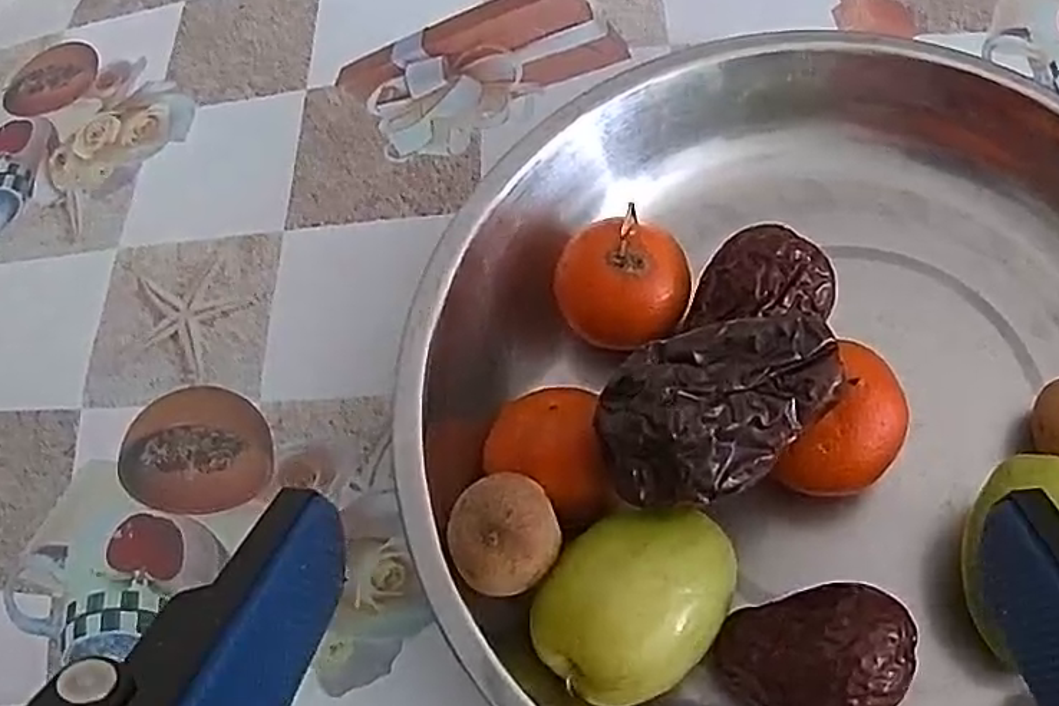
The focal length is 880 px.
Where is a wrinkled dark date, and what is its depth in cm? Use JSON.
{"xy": [696, 416], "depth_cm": 17.1}
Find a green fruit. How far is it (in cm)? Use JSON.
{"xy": [632, 604], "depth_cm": 16.7}
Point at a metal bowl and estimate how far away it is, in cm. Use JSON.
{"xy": [1006, 248], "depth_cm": 25.4}
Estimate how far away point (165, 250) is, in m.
0.260
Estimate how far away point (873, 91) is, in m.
0.264
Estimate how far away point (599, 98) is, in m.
0.247
